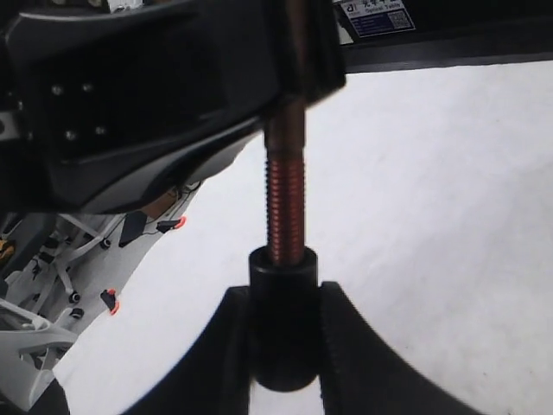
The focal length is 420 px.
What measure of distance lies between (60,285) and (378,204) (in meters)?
2.648

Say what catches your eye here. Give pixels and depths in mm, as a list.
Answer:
- sleeve (282, 320): 103 mm

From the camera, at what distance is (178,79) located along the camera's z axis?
10.1 centimetres

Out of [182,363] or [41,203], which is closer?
[182,363]

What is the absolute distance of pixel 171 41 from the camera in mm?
97

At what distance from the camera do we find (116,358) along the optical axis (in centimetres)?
55.5

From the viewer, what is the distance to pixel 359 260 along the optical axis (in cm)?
40.8

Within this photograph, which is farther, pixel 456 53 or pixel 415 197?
pixel 456 53

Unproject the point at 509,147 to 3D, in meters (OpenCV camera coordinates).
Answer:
(0.206, -0.037, 0.381)

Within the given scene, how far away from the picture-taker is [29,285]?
2.701 metres

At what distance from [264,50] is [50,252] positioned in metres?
3.082

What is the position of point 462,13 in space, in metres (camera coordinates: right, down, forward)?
(0.242, -0.230, 0.562)

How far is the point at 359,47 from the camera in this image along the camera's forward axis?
2.188 ft

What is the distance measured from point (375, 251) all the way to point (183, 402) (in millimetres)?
351

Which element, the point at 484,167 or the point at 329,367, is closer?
the point at 329,367

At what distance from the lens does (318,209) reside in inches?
19.31

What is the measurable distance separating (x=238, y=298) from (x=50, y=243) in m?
3.047

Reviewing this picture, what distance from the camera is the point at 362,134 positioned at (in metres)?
0.525
